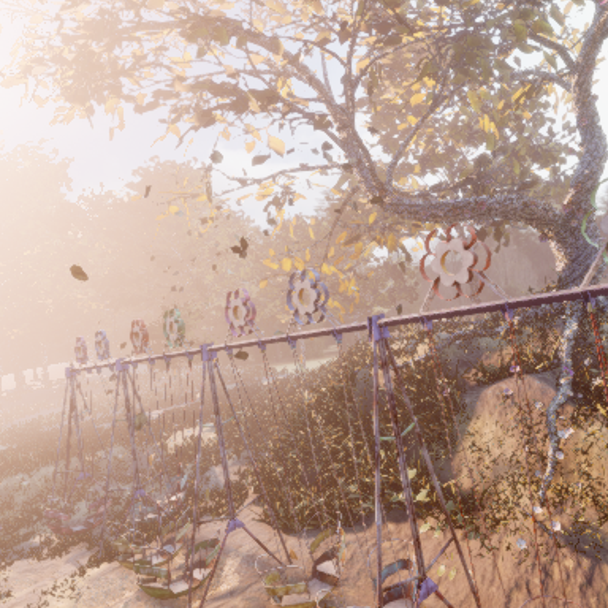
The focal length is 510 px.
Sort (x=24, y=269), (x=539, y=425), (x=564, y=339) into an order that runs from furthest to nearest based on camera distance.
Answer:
(x=24, y=269) > (x=564, y=339) > (x=539, y=425)

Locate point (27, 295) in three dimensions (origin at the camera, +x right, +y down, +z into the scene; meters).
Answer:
(-36.38, -1.41, 69.05)

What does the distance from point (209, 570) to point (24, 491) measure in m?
16.2

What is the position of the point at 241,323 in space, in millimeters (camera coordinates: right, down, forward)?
(-1430, 425, 12002)

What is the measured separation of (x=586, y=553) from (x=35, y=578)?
1664 centimetres

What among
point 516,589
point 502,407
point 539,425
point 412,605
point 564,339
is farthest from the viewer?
point 564,339

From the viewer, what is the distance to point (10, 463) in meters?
30.2

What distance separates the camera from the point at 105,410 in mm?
54194

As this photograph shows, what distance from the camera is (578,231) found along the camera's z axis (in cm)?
2043

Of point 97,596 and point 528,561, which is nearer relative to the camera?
point 528,561

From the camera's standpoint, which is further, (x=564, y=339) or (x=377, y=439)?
(x=564, y=339)

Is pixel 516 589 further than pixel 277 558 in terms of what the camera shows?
No

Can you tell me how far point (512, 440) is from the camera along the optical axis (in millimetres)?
14951

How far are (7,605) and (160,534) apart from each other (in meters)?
4.44

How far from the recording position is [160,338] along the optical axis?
46.4m

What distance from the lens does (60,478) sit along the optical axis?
1122 inches

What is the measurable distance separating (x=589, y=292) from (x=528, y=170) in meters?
20.6

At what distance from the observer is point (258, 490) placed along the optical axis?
65.7 ft

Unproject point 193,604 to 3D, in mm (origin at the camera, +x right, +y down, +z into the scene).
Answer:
(-2885, 7948, 14205)

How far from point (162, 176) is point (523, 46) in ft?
168

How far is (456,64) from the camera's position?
18691 millimetres

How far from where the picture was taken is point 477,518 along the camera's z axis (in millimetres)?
13381

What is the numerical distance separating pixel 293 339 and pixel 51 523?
50.3ft
